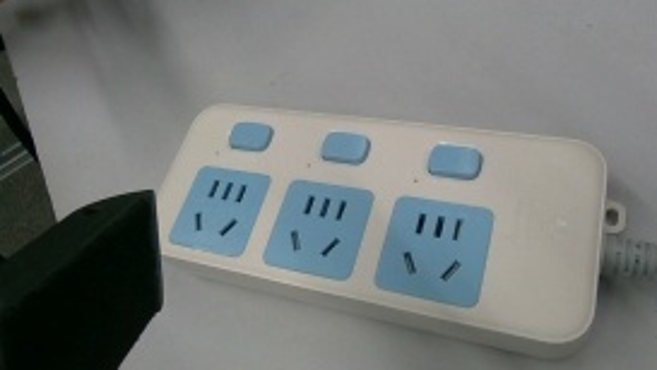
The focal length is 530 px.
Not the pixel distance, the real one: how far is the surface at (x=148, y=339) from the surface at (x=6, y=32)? 26.6 cm.
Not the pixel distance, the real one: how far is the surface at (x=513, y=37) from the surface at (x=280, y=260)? 14.9 cm.
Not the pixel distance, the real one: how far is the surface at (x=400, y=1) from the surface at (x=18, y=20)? 27.3 cm.
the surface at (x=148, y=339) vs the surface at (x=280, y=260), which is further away The surface at (x=148, y=339).
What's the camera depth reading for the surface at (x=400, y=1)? 27.0 cm.
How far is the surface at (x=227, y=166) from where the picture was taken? 21.5 cm.
